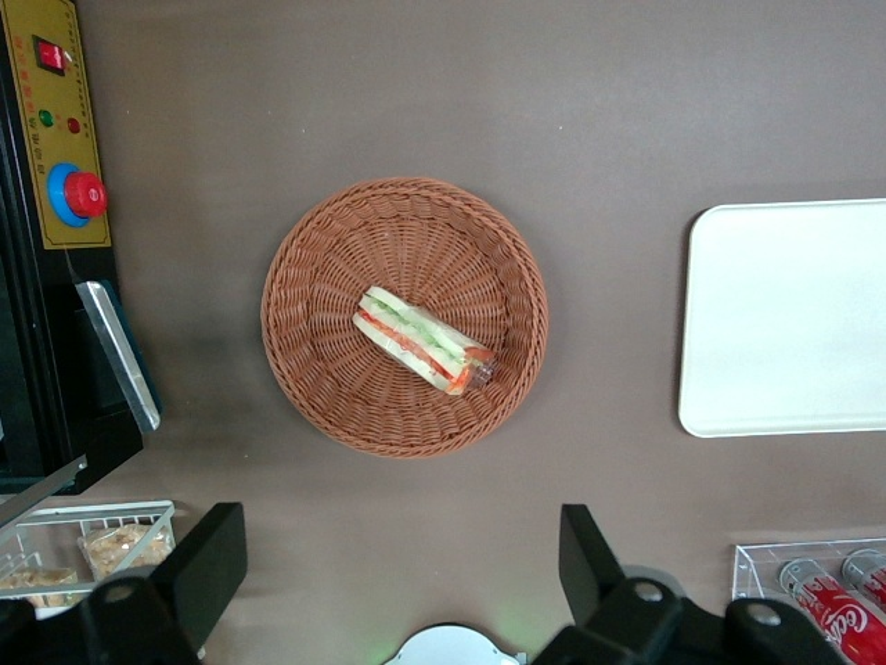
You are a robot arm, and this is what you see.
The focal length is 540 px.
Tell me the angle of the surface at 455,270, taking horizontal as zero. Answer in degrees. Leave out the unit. 2
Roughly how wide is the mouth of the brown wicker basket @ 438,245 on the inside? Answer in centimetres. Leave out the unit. 27.5
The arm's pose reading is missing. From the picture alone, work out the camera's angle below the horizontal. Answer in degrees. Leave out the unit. 77
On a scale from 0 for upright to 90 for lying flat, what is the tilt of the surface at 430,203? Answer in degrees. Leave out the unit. 29
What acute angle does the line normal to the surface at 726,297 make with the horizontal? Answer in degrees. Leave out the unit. 90
